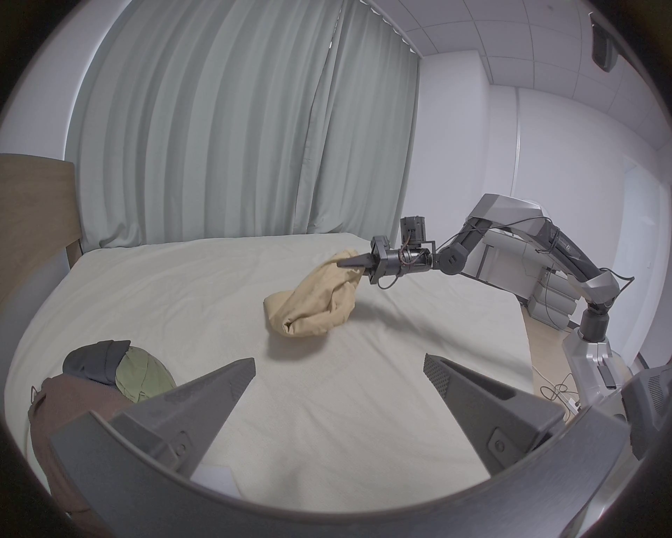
the spot at x=350, y=191 depth:
1523 millimetres
sensor-to-spot at x=209, y=238 distance:
931 millimetres
point-to-point distance the spot at x=209, y=238–the spot at x=364, y=328:
1006 millimetres
the spot at x=462, y=258 ↔ the spot at x=350, y=191 distance:
1360 millimetres
